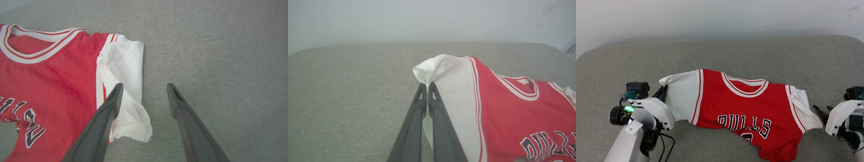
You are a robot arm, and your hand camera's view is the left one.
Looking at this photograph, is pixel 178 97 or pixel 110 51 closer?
pixel 178 97

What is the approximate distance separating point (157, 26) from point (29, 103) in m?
0.225

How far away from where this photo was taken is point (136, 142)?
14.2cm

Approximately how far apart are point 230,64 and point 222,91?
0.127 ft

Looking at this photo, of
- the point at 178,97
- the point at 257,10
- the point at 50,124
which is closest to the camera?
the point at 178,97

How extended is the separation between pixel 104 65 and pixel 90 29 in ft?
0.379

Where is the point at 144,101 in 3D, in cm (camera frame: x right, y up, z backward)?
(0.1, -3.0, -15.1)

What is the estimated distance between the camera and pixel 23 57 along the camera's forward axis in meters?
0.169

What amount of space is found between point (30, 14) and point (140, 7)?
32.3 cm

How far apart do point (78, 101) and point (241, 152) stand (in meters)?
0.210

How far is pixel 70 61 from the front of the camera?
16.3cm

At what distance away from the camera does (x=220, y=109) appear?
13.3 cm

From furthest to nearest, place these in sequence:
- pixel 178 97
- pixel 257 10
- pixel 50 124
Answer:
pixel 257 10 → pixel 50 124 → pixel 178 97

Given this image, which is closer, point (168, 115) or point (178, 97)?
point (178, 97)

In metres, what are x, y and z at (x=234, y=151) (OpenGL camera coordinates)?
(0.106, -0.083, -0.121)

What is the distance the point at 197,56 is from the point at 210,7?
9.5 cm

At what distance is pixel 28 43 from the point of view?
176mm

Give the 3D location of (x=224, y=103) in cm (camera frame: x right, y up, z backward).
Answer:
(10.1, -2.9, -13.4)

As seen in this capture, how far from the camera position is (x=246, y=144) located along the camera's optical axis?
0.120 metres

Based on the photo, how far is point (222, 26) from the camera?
0.162 m

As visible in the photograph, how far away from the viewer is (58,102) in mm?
147

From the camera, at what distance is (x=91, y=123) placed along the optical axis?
0.217ft

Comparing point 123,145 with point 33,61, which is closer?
point 123,145
